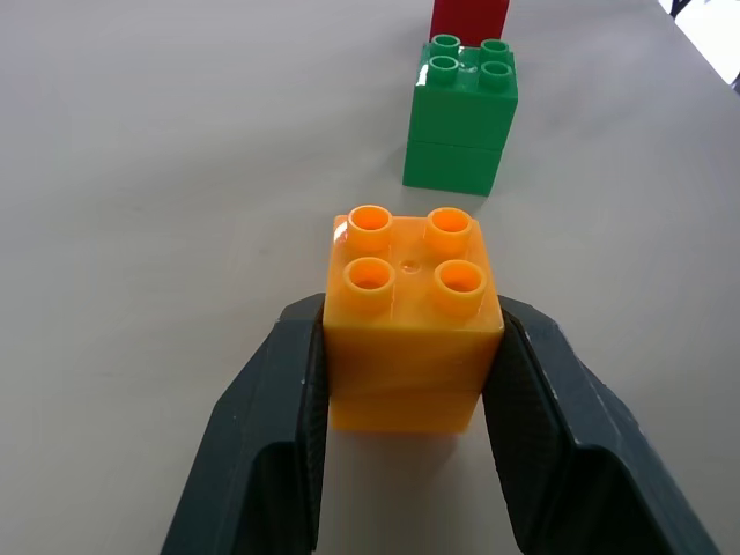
Prompt: Before I go further, how long is the orange-yellow cube?
Response: 4.5 centimeters

Prompt: Verify: width of the orange-yellow cube > 2 centimeters?
Response: yes

Prompt: Depth to the orange-yellow cube, please.
Response: 7.7 centimeters

